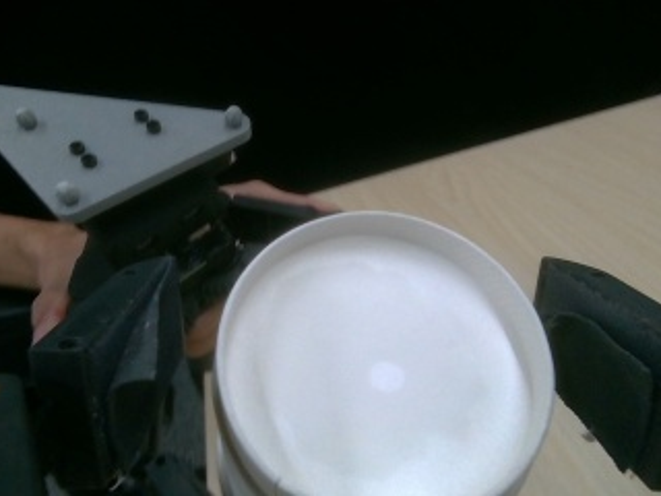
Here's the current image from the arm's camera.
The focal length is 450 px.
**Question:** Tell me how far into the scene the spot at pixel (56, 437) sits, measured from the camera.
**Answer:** ~0.060 metres

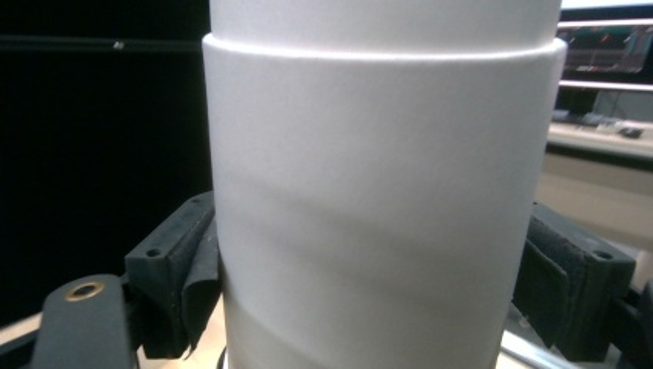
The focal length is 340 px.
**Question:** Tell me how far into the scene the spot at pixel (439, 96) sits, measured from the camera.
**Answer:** ~0.045 metres

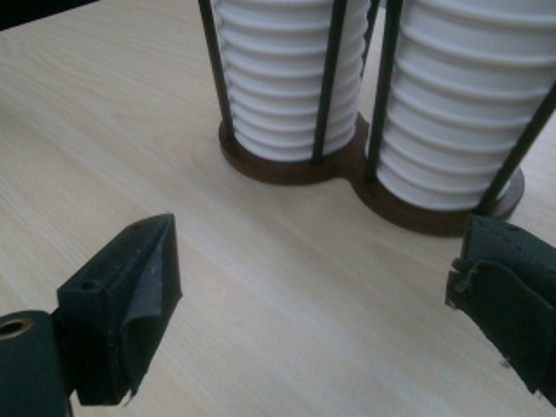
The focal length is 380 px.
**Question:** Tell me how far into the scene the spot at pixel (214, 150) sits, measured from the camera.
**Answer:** ~0.282 metres

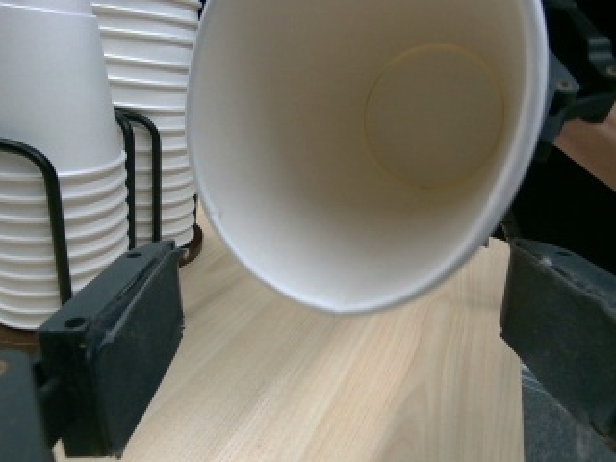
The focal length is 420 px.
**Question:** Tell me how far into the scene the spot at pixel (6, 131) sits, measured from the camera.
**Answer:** ~0.206 metres

